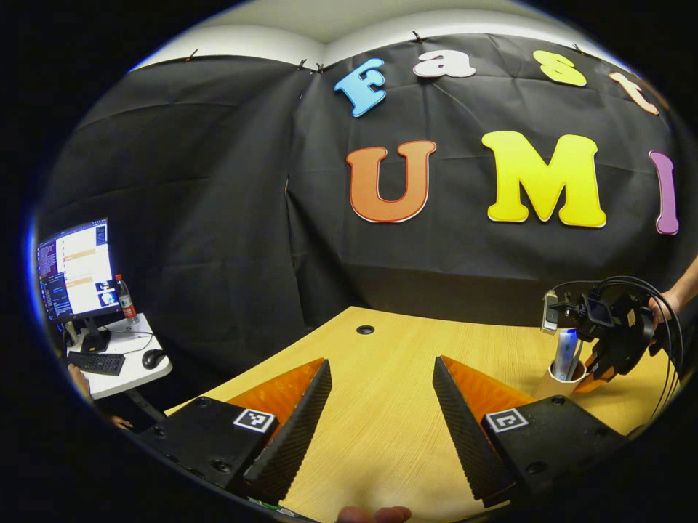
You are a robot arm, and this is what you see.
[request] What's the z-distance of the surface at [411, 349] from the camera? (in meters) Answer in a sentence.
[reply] It's 0.496 meters away.
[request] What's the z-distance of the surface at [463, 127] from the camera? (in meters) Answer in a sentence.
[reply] It's 0.503 meters away.
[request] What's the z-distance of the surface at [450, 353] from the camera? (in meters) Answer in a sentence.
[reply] It's 0.455 meters away.
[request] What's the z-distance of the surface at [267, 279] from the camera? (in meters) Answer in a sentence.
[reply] It's 0.815 meters away.
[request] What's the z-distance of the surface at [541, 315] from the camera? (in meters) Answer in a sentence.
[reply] It's 0.461 meters away.
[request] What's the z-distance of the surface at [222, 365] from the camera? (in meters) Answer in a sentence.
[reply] It's 0.738 meters away.
